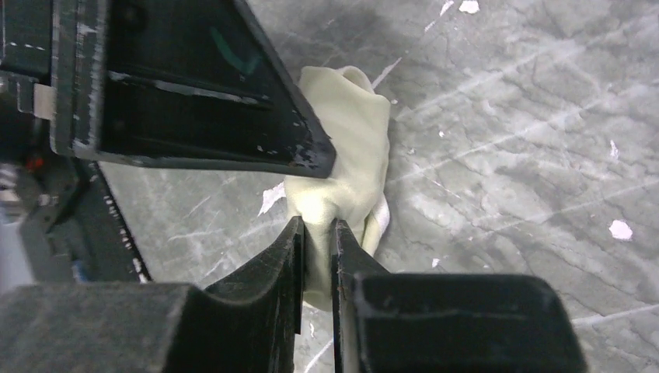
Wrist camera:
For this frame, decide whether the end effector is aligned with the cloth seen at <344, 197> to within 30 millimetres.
yep
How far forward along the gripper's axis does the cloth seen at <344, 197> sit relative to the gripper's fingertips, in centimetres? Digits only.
0.6
